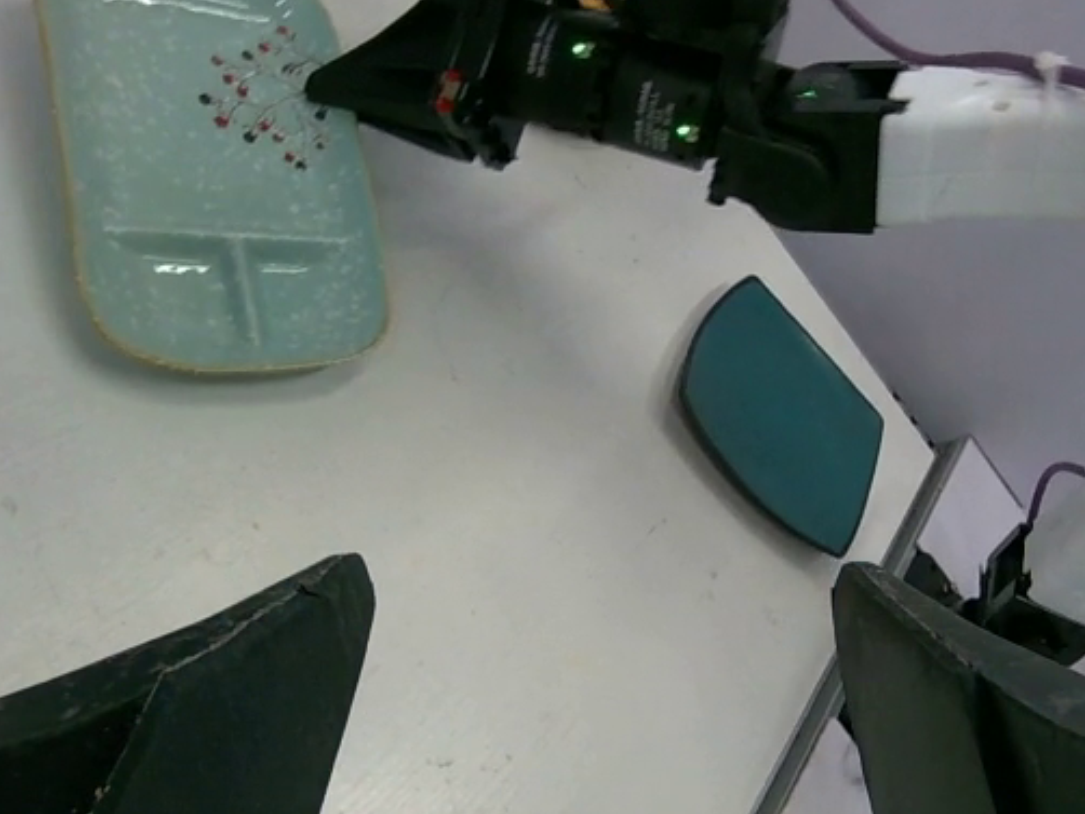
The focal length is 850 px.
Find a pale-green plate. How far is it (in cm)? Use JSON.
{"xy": [215, 173], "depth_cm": 39.3}
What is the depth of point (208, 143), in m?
0.396
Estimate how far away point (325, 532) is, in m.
0.393
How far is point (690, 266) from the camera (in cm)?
65.6
